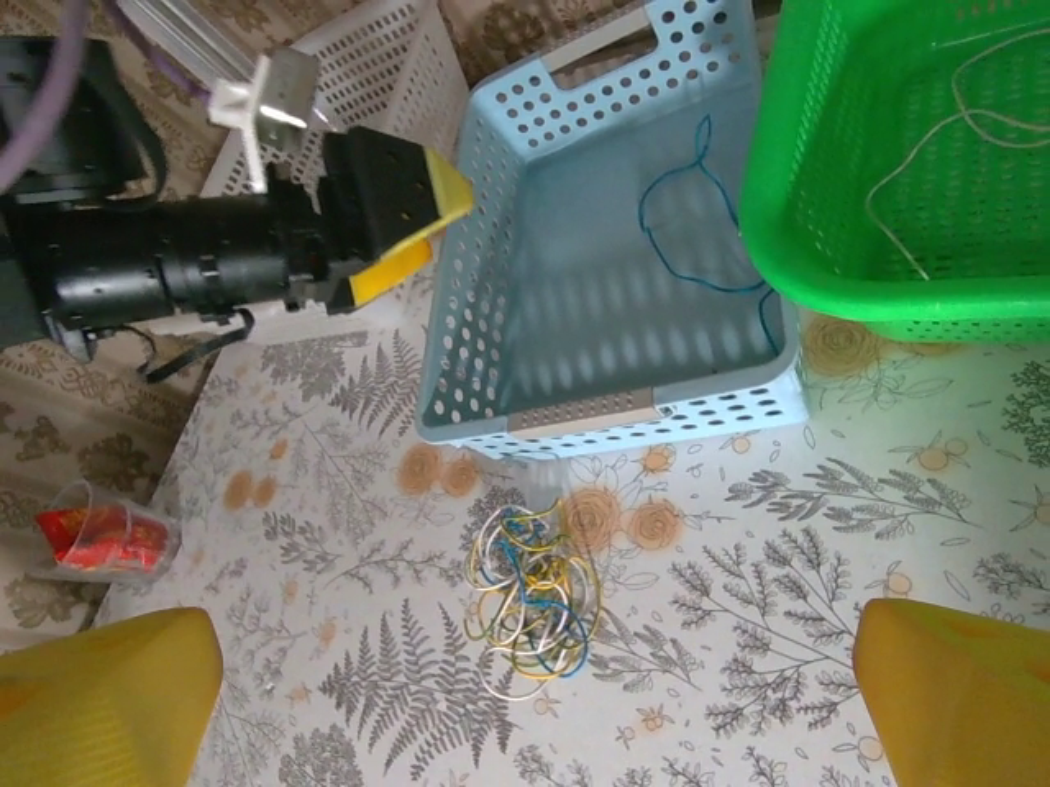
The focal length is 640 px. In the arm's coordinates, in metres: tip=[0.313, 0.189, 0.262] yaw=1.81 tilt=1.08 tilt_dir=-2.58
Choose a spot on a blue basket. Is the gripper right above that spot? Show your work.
Blue basket: pixel (476, 279)
Spot straight below the gripper: (836, 728)
Error right in the image: about -0.159 m
Error up in the image: about 0.291 m
Image right, in the arm's axes = (cos(yaw), sin(yaw)) = (cos(1.81), sin(1.81)) = (-0.237, 0.972)
Image up, in the arm's axes = (-sin(yaw), cos(yaw)) = (-0.972, -0.237)
Move = error right * image right + error up * image up = -0.159 * (-0.237, 0.972) + 0.291 * (-0.972, -0.237) = (-0.245, -0.224) m
New position = tip + move = (0.313, 0.189) + (-0.245, -0.224) = (0.068, -0.035) m
Length of the move = sqrt((-0.245)^2 + (-0.224)^2) = 0.332 m
Lined up (within 0.02 m)? 0.332 >= 0.02, so no
